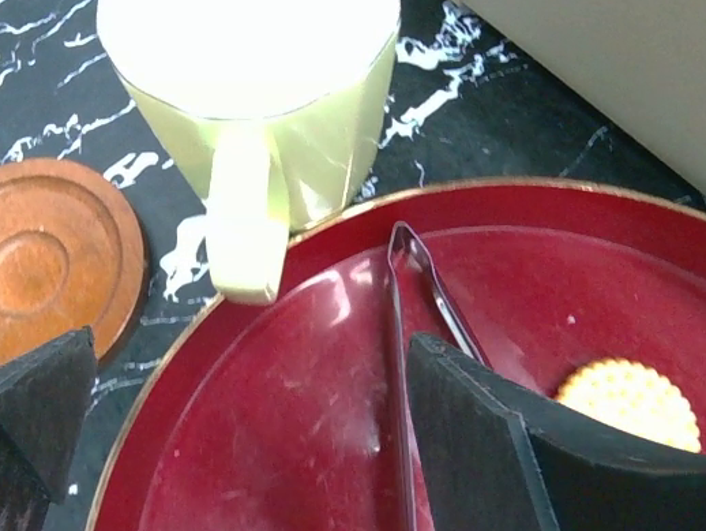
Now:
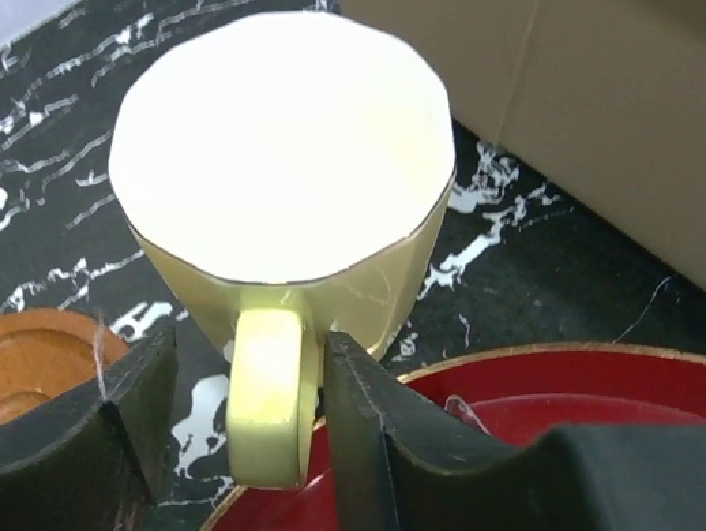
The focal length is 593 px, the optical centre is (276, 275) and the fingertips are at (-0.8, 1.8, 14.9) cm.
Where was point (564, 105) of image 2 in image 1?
out of view
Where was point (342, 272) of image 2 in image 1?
[302, 108]
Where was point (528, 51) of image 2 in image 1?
out of view
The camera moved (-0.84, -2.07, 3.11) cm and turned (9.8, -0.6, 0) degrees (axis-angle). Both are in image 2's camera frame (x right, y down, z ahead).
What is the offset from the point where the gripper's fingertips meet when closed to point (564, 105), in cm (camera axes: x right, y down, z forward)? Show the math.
Match in image 1: out of view, so can't triangulate
Depth ≈ 21.0 cm
Right of the camera = (x - centre x) * depth / focal length = (564 - 276) * 21.0 / 593 = 10.2 cm
Down from the camera = (y - centre y) * depth / focal length = (105 - 275) * 21.0 / 593 = -6.0 cm
From the fingertips = (right, down, depth) - fingertips = (10.2, -6.0, 21.0) - (-0.8, 1.8, 14.9) = (11.0, -7.8, 6.1) cm
Between the fingers? no
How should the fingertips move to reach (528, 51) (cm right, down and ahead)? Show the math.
Match in image 1: out of view, so can't triangulate
Depth ≈ 20.7 cm
Right of the camera = (x - centre x) * depth / focal length = (528 - 276) * 20.7 / 593 = 8.8 cm
Down from the camera = (y - centre y) * depth / focal length = (51 - 275) * 20.7 / 593 = -7.8 cm
From the fingertips = (right, down, depth) - fingertips = (8.8, -7.8, 20.7) - (-0.8, 1.8, 14.9) = (9.6, -9.6, 5.8) cm
Between the fingers? no
